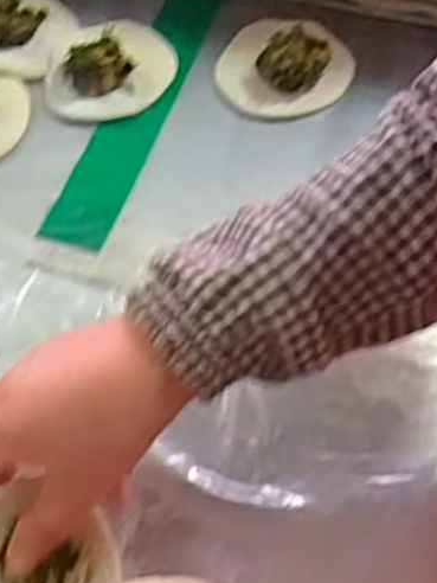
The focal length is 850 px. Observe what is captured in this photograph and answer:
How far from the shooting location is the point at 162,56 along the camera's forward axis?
0.598 m

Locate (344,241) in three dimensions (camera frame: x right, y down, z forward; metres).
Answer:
(0.053, -0.023, 0.374)

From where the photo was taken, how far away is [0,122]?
574mm

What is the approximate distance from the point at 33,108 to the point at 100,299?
0.157m

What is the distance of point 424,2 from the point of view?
2.083 ft

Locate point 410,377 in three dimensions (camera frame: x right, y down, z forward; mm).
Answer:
(103, 45, 494)

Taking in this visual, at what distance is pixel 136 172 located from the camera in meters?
0.566

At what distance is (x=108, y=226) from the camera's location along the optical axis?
543mm

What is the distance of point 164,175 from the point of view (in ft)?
1.861

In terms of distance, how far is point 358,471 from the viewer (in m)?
0.464

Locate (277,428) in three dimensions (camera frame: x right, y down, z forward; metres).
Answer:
(0.030, 0.070, 0.473)

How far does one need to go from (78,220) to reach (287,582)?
24.2 centimetres

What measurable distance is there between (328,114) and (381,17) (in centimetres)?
11.3

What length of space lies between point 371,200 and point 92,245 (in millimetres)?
214

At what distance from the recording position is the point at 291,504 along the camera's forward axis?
0.454 m

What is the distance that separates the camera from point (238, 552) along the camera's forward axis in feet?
1.453
